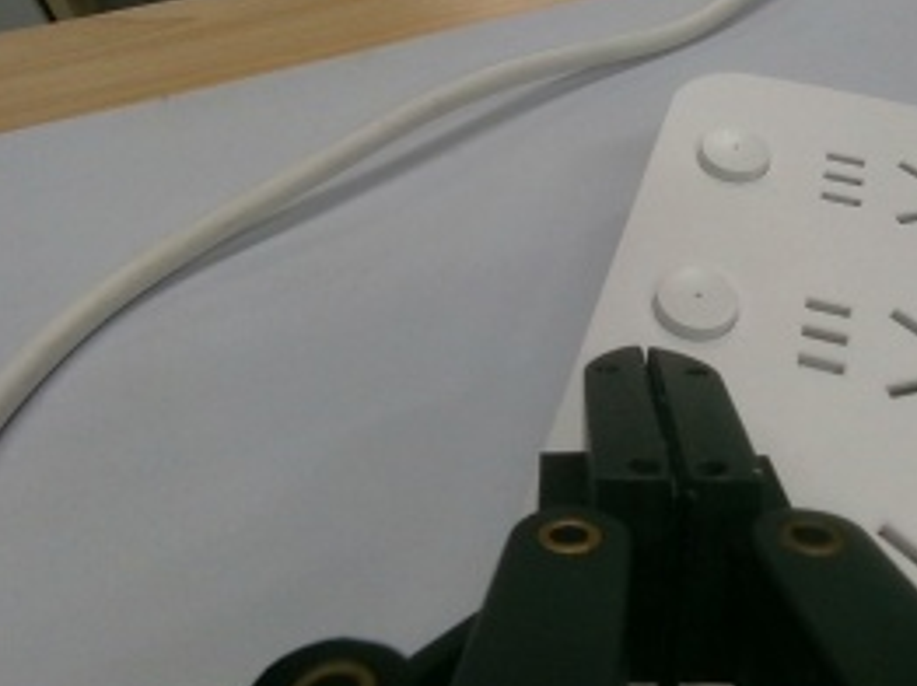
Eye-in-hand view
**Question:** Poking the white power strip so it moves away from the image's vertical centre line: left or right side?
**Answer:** Left

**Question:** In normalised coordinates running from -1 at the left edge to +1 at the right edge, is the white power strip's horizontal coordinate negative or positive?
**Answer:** Positive

